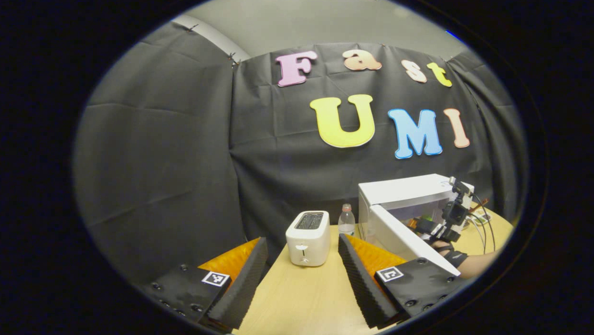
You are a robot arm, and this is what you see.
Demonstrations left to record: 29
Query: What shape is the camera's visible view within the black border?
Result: Roughly round.
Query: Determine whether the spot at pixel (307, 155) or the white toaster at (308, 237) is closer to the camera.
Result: white toaster at (308, 237)
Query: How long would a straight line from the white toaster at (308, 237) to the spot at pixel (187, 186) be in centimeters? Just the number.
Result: 53.8
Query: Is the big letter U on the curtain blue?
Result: No, it's yellow.
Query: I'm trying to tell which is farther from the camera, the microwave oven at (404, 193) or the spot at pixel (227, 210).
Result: spot at pixel (227, 210)
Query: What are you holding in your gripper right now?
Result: Nothing, my gripper is open and empty.
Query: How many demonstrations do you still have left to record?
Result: 29 demonstrations
